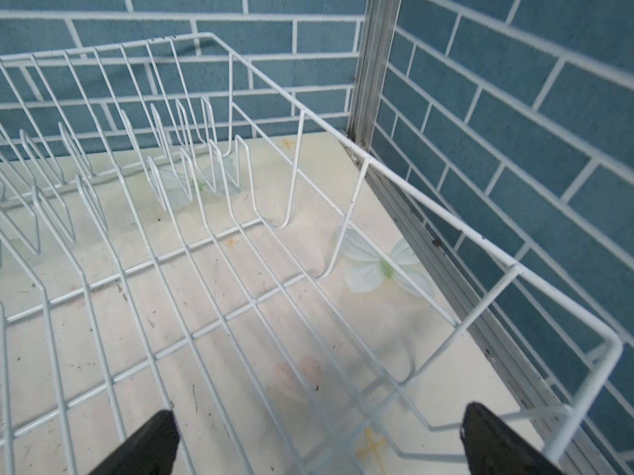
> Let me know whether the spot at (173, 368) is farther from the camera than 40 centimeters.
no
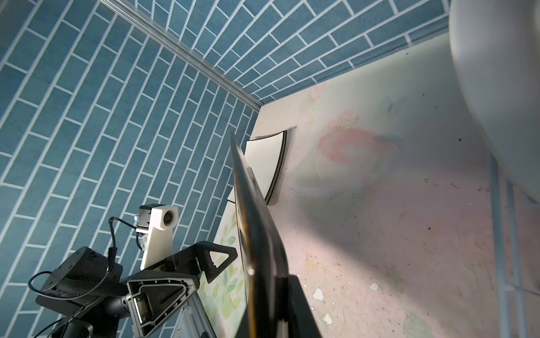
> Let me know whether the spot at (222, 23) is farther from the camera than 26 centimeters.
yes
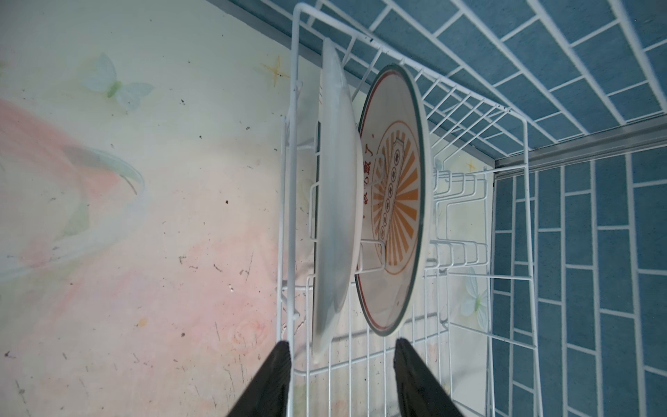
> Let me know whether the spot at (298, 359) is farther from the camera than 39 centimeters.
no
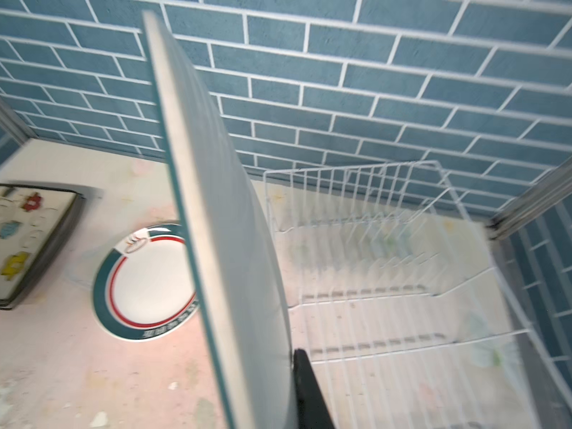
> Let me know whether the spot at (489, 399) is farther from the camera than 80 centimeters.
no
